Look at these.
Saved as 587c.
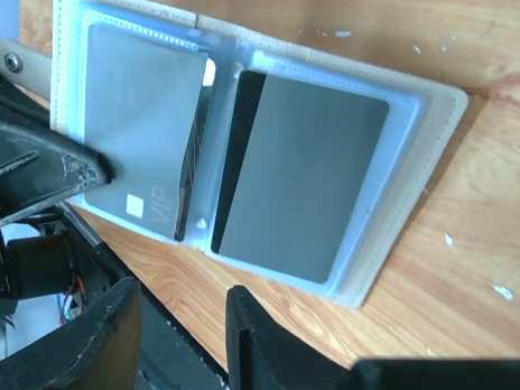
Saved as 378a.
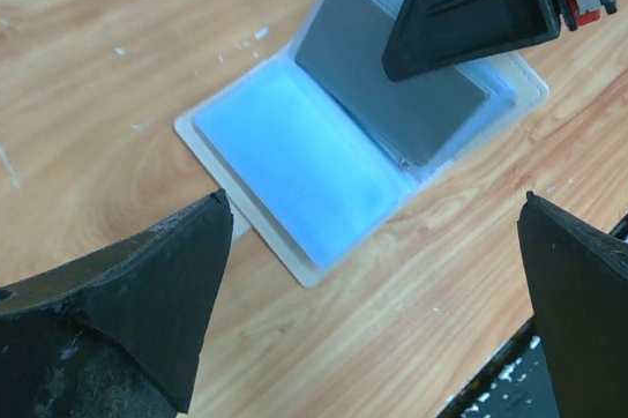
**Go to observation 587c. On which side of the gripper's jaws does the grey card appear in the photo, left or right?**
Left

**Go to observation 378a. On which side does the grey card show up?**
Right

